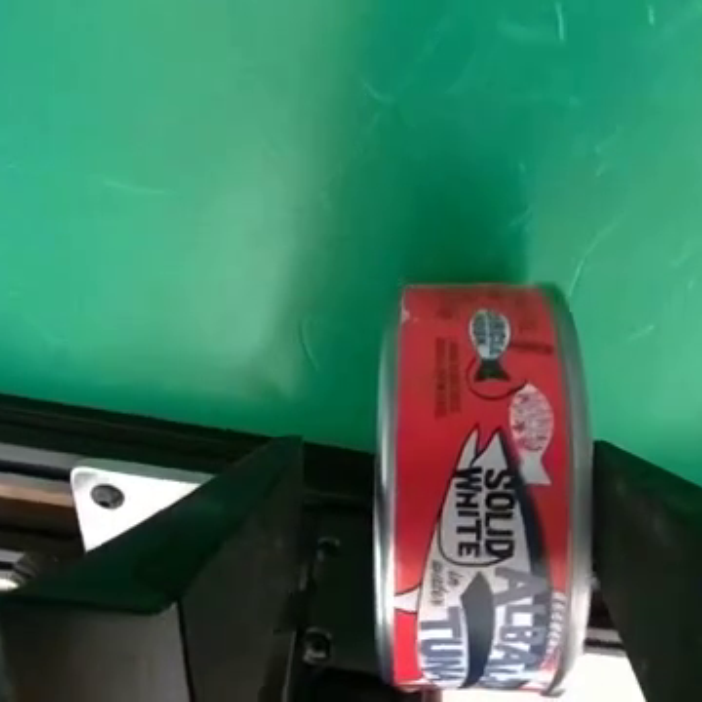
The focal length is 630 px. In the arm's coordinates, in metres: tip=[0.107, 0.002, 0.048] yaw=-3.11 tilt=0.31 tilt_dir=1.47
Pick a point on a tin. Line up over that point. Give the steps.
Tin: pixel (484, 422)
Going straight down, the gripper lands at: (440, 305)
Gap right in the picture ~ 0.004 m
Gap up in the picture ~ 0.020 m, ignoring height (the point only appears below the landing spot because of the viewpoint)
Picture right, in the arm's axes = (cos(yaw), sin(yaw)) = (cos(-3.11), sin(-3.11)) = (-1.000, -0.032)
Picture up, in the arm's axes = (-sin(yaw), cos(yaw)) = (0.032, -1.000)
Move = gap right * picture right + gap up * picture up = 0.004 * (-1.000, -0.032) + 0.020 * (0.032, -1.000) = (-0.003, -0.020) m
New position = tip + move = (0.107, 0.002) + (-0.003, -0.020) = (0.104, -0.018) m
Length of the move = sqrt((-0.003)**2 + (-0.020)**2) = 0.02022 m
Lined up before the move (within 0.02 m)? 0.02022 >= 0.02, so no
